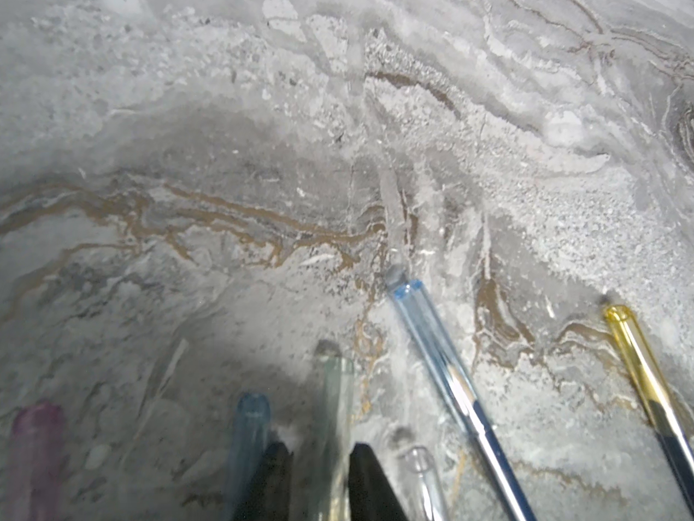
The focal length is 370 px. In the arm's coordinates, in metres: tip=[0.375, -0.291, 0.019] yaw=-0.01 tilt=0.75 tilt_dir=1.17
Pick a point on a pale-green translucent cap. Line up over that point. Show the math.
Pale-green translucent cap: at (336, 399)
Going straight down, the gripper lands at: (315, 464)
Offset right in the image: about 0.006 m
Offset up in the image: about 0.015 m
Image right, in the arm's axes = (cos(yaw), sin(yaw)) = (cos(-0.01), sin(-0.01)) = (1.000, -0.010)
Image up, in the arm's axes = (-sin(yaw), cos(yaw)) = (0.010, 1.000)
Move = offset right * image right + offset up * image up = 0.006 * (1.000, -0.010) + 0.015 * (0.010, 1.000) = (0.006, 0.015) m
Goal = tip + move = (0.375, -0.291) + (0.006, 0.015) = (0.381, -0.276) m
Length of the move = sqrt(0.006^2 + 0.015^2) = 0.016 m
Already lined up (within 0.02 m)? 0.016 < 0.02, so yes
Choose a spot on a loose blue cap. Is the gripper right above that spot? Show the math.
Loose blue cap: at (252, 433)
Going straight down, the gripper lands at: (315, 464)
Offset right in the image: about -0.018 m
Offset up in the image: about 0.009 m
Image right, in the arm's axes = (cos(yaw), sin(yaw)) = (cos(-0.01), sin(-0.01)) = (1.000, -0.010)
Image up, in the arm's axes = (-sin(yaw), cos(yaw)) = (0.010, 1.000)
Move = offset right * image right + offset up * image up = -0.018 * (1.000, -0.010) + 0.009 * (0.010, 1.000) = (-0.018, 0.009) m
Goal = tip + move = (0.375, -0.291) + (-0.018, 0.009) = (0.357, -0.282) m
Length of the move = sqrt((-0.018)^2 + 0.009^2) = 0.02012 m
Lined up (within 0.02 m)? 0.02012 >= 0.02, so no
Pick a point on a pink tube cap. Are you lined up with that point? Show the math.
Pink tube cap: at (31, 479)
Going straight down, the gripper lands at: (315, 464)
Offset right in the image: about -0.065 m
Offset up in the image: about 0.002 m
Image right, in the arm's axes = (cos(yaw), sin(yaw)) = (cos(-0.01), sin(-0.01)) = (1.000, -0.010)
Image up, in the arm's axes = (-sin(yaw), cos(yaw)) = (0.010, 1.000)
Move = offset right * image right + offset up * image up = -0.065 * (1.000, -0.010) + 0.002 * (0.010, 1.000) = (-0.065, 0.003) m
Goal = tip + move = (0.375, -0.291) + (-0.065, 0.003) = (0.310, -0.288) m
Length of the move = sqrt((-0.065)^2 + 0.003^2) = 0.065 m
Lined up (within 0.02 m)? 0.065 >= 0.02, so no
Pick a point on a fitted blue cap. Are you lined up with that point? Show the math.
Fitted blue cap: at (418, 315)
Going straight down, the gripper lands at: (315, 464)
Offset right in the image: about 0.031 m
Offset up in the image: about 0.038 m
Image right, in the arm's axes = (cos(yaw), sin(yaw)) = (cos(-0.01), sin(-0.01)) = (1.000, -0.010)
Image up, in the arm's axes = (-sin(yaw), cos(yaw)) = (0.010, 1.000)
Move = offset right * image right + offset up * image up = 0.031 * (1.000, -0.010) + 0.038 * (0.010, 1.000) = (0.031, 0.038) m
Goal = tip + move = (0.375, -0.291) + (0.031, 0.038) = (0.406, -0.253) m
Length of the move = sqrt(0.031^2 + 0.038^2) = 0.049 m
Lined up (within 0.02 m)? 0.049 >= 0.02, so no
